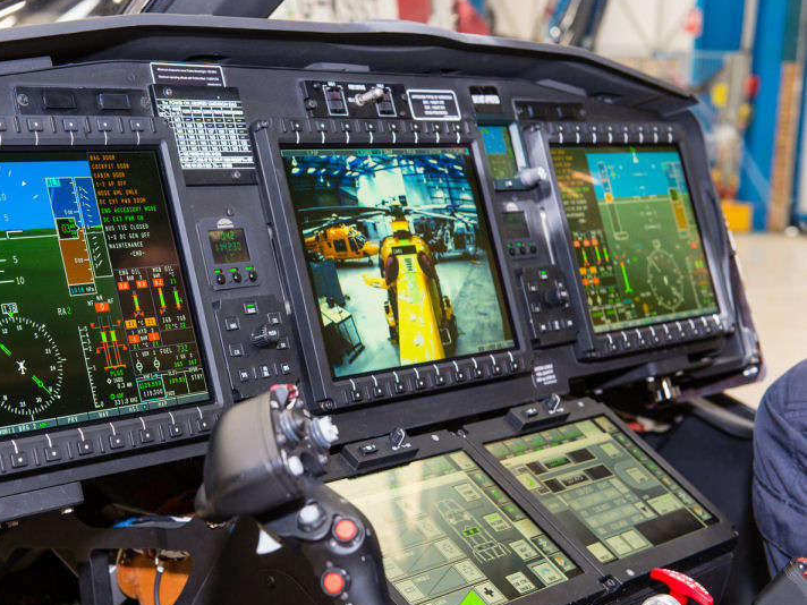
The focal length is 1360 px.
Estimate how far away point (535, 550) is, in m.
1.124
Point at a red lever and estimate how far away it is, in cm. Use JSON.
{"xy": [684, 587], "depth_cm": 105.3}
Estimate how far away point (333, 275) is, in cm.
115.8
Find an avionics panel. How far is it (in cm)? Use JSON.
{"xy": [26, 290], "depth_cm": 99.2}
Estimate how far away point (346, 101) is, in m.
1.241
